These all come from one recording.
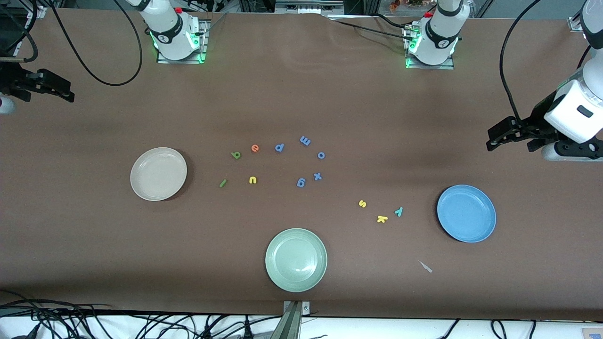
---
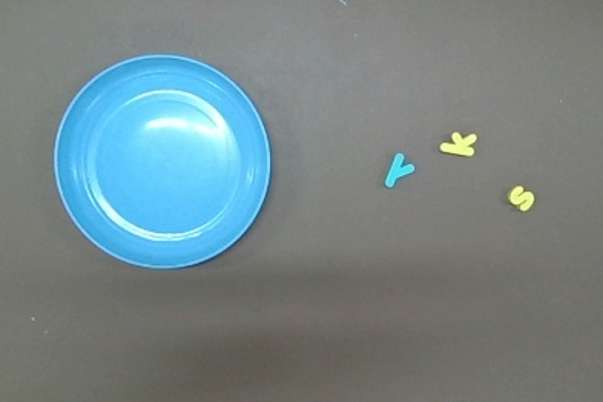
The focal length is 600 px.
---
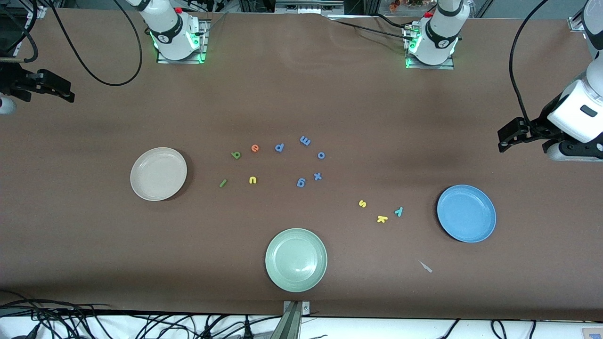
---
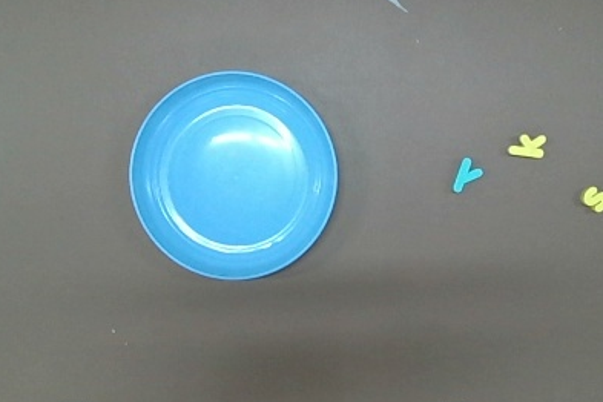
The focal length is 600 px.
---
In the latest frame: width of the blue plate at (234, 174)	0.200 meters
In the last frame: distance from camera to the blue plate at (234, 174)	0.581 meters
